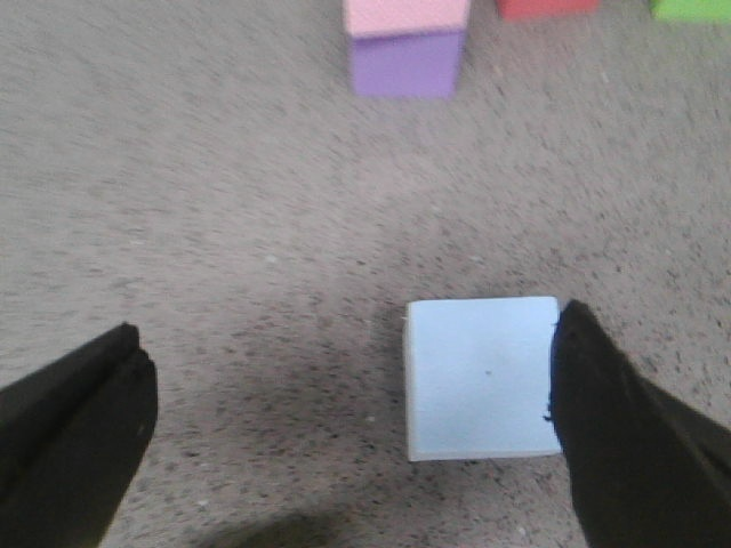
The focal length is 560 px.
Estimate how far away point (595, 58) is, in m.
0.351
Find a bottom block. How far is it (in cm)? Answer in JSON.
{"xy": [409, 65], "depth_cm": 31.8}
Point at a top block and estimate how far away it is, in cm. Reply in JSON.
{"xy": [423, 19], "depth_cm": 28.1}
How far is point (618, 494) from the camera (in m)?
0.080
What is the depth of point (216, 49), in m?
0.363
